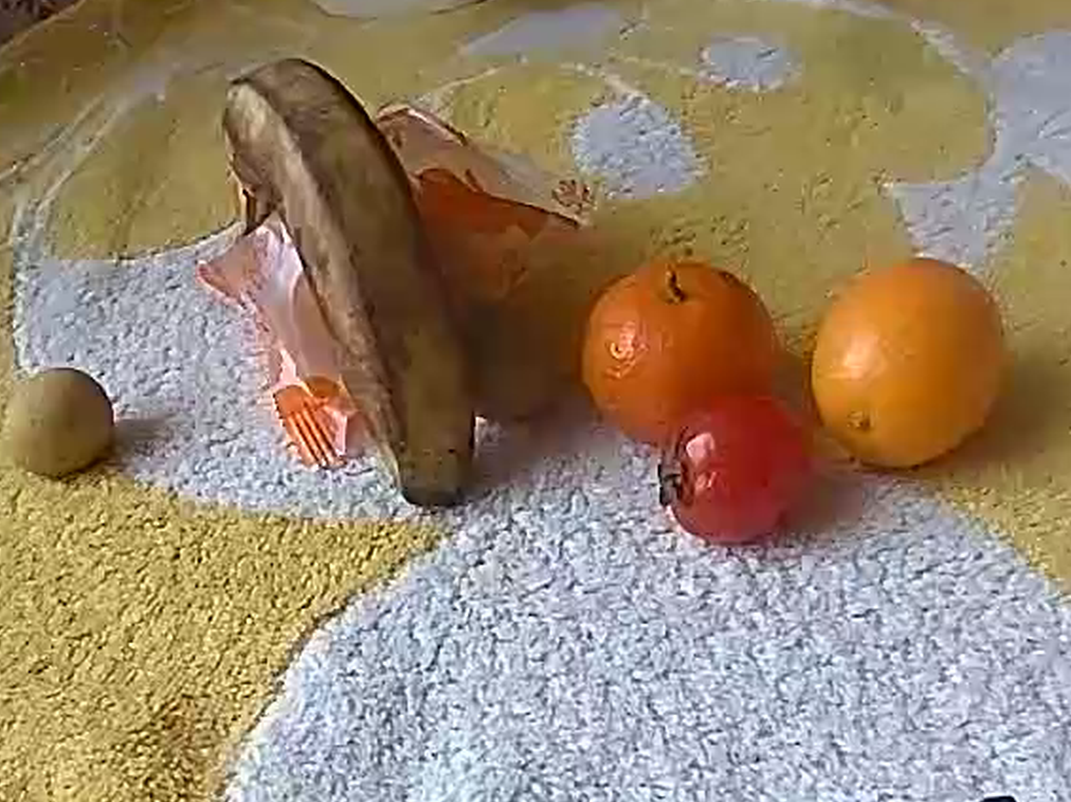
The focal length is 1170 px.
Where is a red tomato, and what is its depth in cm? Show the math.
Pixel: (736, 463)
Opposite edges: (690, 532), (778, 404)
Apparent size = sqrt((778 - 690)^2 + (532 - 404)^2) = 155 px
True size ≈ 2.9 cm
Depth = focal length * true size / apparent size = 1170 * 2.9 / 155 = 21.9 cm
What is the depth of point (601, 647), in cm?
20.8
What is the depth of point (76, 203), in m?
0.39
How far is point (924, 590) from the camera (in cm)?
20.0
